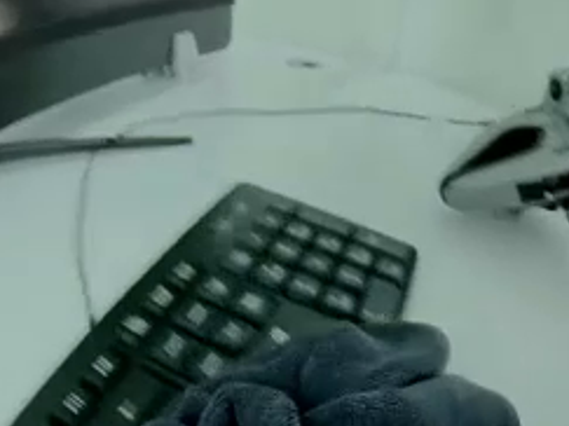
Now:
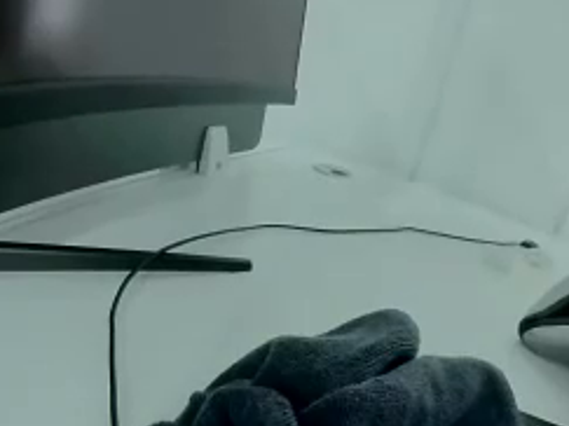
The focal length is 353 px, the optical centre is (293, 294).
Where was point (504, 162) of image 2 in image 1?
[480, 47]
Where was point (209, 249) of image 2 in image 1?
[161, 129]
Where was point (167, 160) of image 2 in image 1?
[146, 65]
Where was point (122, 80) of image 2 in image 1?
[79, 15]
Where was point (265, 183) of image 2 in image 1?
[237, 77]
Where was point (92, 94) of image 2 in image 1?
[59, 29]
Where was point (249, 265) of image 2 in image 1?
[190, 140]
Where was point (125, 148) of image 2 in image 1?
[106, 61]
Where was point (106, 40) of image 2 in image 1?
out of view
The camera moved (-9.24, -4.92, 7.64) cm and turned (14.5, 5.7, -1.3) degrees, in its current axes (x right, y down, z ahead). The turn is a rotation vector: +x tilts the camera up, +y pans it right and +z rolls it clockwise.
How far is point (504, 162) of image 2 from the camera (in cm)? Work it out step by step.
Same point in image 1: (480, 47)
Lens distortion: too large to triangulate
Depth ≈ 55.5 cm
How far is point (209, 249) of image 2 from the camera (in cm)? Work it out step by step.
Same point in image 1: (161, 129)
Lens distortion: too large to triangulate
Depth ≈ 27.4 cm
